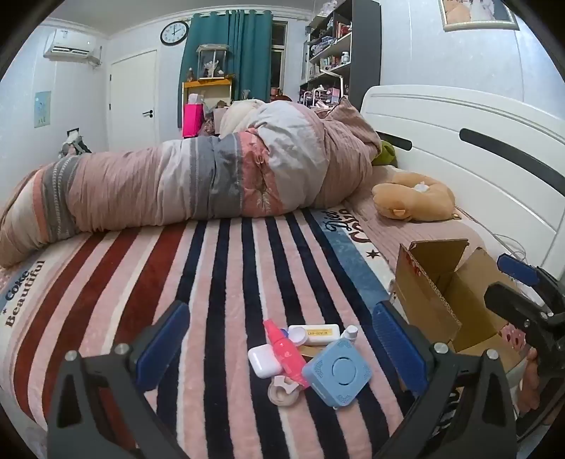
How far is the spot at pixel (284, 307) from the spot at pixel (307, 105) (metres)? roughly 2.299 meters
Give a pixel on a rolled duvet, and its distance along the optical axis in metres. (197, 180), 0.547 meters
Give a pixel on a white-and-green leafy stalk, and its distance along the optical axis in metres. This image doesn't seem to have a white-and-green leafy stalk in it.
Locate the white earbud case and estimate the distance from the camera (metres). (261, 359), 0.277 meters
